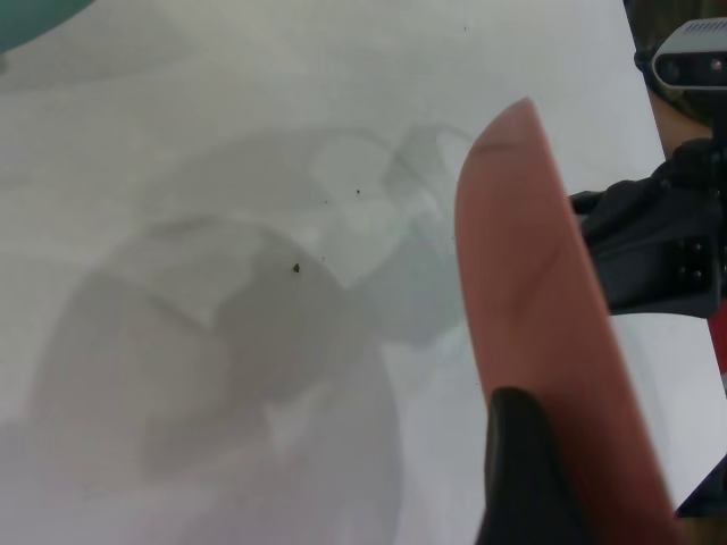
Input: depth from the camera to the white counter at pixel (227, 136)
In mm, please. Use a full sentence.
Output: The white counter at pixel (227, 136) appears at a camera distance of 335 mm.
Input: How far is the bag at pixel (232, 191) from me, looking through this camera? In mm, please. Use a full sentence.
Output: This photo doesn't show any bag.
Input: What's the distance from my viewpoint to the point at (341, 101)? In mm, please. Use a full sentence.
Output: The z-distance from the camera to the point at (341, 101) is 394 mm.
